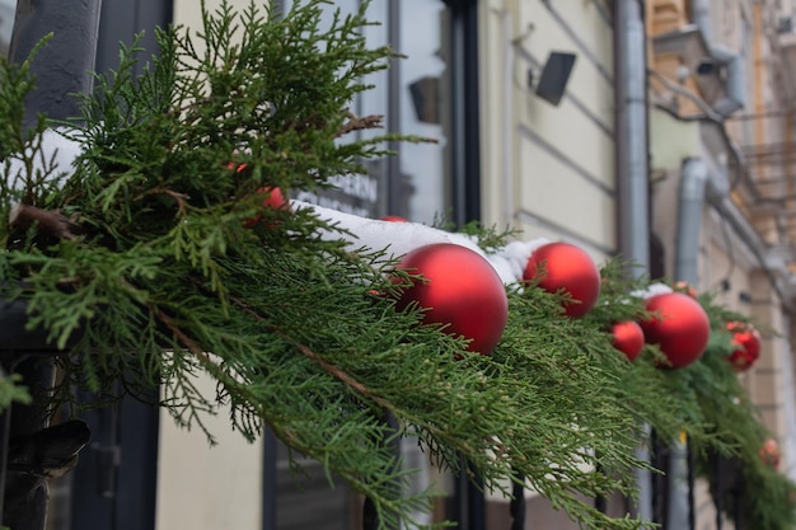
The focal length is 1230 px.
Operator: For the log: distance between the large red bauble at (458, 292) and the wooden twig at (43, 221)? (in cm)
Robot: 35.8
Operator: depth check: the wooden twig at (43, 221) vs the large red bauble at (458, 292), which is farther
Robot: large red bauble
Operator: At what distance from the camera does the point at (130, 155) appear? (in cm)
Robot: 94.2
